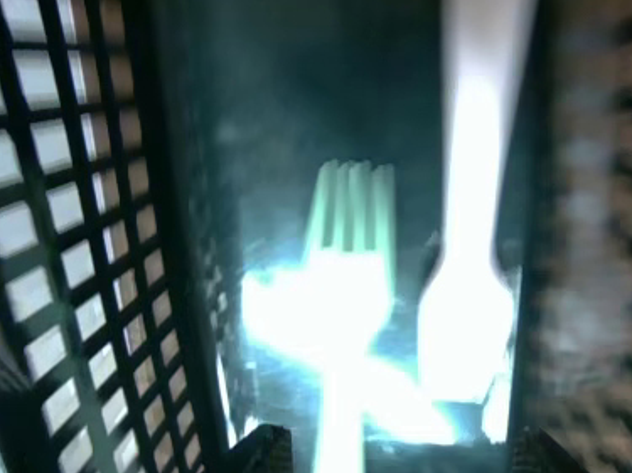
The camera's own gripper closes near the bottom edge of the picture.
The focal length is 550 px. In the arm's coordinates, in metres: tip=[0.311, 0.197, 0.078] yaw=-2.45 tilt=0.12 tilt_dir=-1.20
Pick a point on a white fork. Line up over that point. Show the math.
White fork: pixel (349, 226)
Spot straight below the gripper: (390, 300)
Error right in the picture ≈ -0.012 m
Error up in the picture ≈ 0.024 m
Picture right, in the arm's axes = (cos(yaw), sin(yaw)) = (cos(-2.45), sin(-2.45)) = (-0.770, -0.638)
Picture up, in the arm's axes = (-sin(yaw), cos(yaw)) = (0.638, -0.770)
Move = error right × picture right + error up × picture up = -0.012 × (-0.770, -0.638) + 0.024 × (0.638, -0.770) = (0.025, -0.011) m
New position = tip + move = (0.311, 0.197) + (0.025, -0.011) = (0.336, 0.186) m
Distance to move = √(0.025² + (-0.011)²) = 0.027 m
Lined up already (within 0.02 m)? 0.027 ≥ 0.02, so no
